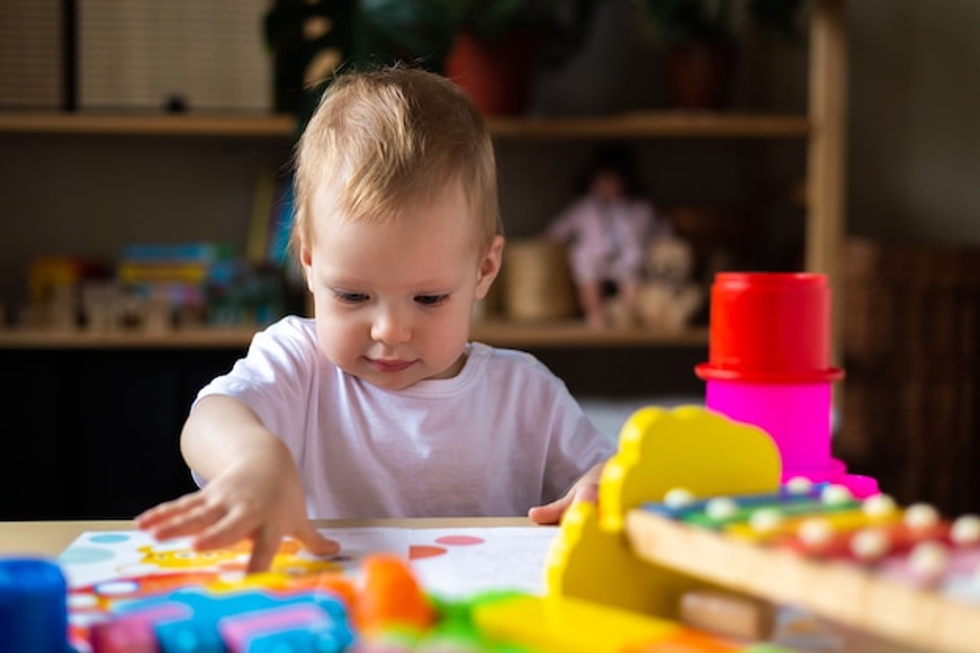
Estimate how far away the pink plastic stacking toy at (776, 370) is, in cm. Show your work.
Edge pixels: (716, 275), (877, 492)
Physical size ≈ 19.8 cm
Size in the image = √((877 - 716)² + (492 - 275)²) = 270 px
Focal length ≈ 1220 px
Depth = focal length · physical size / size in the image = 1220 · 19.8 / 270 = 89.5 cm
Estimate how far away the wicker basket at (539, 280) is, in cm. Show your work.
Edge pixels: (539, 238), (539, 321)
Physical size ≈ 17.8 cm
Size in the image = 321 - 238 = 83 px
Depth = focal length · physical size / size in the image = 1220 · 17.8 / 83 = 261.6 cm
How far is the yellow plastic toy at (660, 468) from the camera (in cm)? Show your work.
Edge pixels: (721, 415), (596, 603)
Physical size ≈ 11.0 cm
Size in the image = √((721 - 596)² + (603 - 415)²) = 226 px
Depth = focal length · physical size / size in the image = 1220 · 11.0 / 226 = 59.4 cm
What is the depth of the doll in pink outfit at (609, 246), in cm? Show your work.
Edge pixels: (622, 146), (592, 326)
Physical size ≈ 39.4 cm
Size in the image = √((622 - 592)² + (326 - 146)²) = 182 px
Depth = focal length · physical size / size in the image = 1220 · 39.4 / 182 = 264.1 cm
